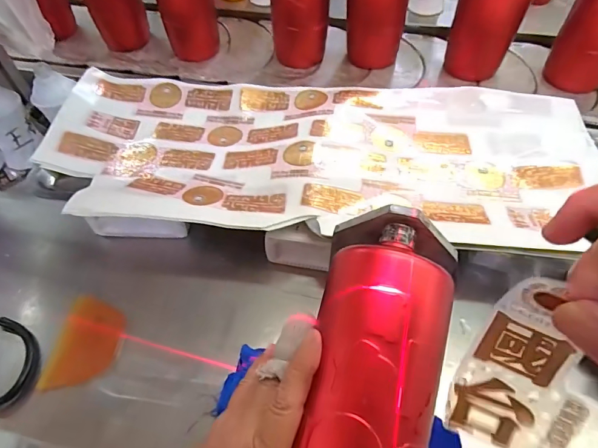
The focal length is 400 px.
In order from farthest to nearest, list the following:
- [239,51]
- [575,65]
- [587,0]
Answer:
[239,51] → [575,65] → [587,0]

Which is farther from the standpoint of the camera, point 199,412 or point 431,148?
point 431,148

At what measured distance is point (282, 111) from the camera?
485 mm

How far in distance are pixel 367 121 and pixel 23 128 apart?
0.447 metres

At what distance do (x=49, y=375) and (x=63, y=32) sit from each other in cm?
54.3

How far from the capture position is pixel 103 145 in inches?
17.55

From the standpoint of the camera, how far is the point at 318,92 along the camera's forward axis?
0.491m

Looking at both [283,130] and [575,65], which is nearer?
[283,130]

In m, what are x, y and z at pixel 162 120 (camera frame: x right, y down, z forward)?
(-0.167, -0.127, 0.481)

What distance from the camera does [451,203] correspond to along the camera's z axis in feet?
1.308

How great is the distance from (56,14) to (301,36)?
38.9 cm

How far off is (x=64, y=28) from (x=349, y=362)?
0.681 m

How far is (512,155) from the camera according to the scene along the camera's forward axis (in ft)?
1.429

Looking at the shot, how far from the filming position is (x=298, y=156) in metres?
0.425

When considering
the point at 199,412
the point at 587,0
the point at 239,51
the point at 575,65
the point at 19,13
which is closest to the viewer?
the point at 199,412

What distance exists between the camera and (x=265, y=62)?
602 millimetres

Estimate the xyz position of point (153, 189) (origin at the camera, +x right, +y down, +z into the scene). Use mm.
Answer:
(-150, -37, 406)

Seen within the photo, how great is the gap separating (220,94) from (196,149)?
3.42 inches

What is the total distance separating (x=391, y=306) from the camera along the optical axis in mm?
255

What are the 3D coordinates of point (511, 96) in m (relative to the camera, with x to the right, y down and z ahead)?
(0.249, -0.151, 0.477)

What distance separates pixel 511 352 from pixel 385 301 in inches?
3.34

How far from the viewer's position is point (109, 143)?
44.8 centimetres
